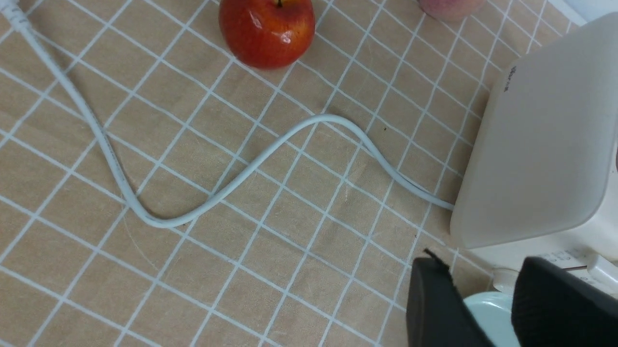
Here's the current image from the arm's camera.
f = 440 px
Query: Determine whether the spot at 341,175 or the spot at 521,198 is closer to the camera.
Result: The spot at 521,198
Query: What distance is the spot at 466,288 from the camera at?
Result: 444 millimeters
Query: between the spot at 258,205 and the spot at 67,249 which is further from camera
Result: The spot at 258,205
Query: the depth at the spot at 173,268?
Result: 346 millimeters
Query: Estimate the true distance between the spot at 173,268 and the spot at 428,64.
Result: 347 millimeters
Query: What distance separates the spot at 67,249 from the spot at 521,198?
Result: 356 millimeters
